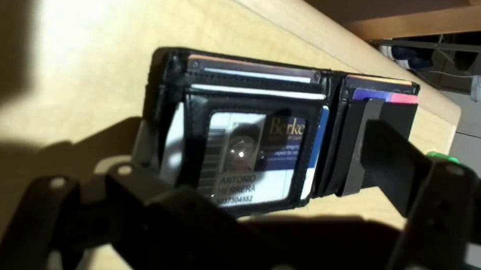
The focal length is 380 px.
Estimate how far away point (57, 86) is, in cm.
14.1
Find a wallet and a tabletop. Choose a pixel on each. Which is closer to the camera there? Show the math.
Wallet: pixel (279, 106), depth ~ 17.8 cm
Tabletop: pixel (104, 22), depth ~ 14.7 cm
Depths: 14.7 < 17.8
Closer: tabletop
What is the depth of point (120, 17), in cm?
15.0
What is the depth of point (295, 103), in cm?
18.4
